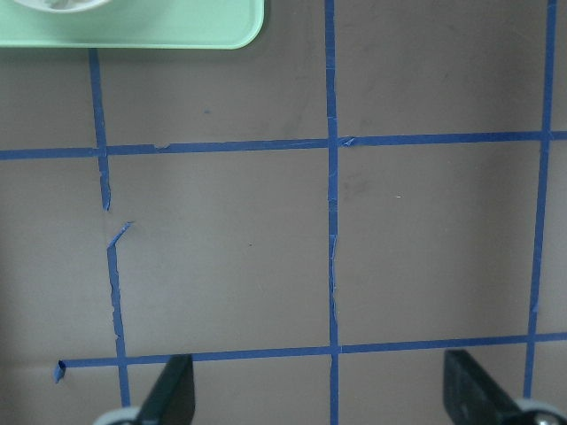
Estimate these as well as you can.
Pick the nearer of the spot at pixel [473, 382] and the spot at pixel [484, 338]. -> The spot at pixel [473, 382]
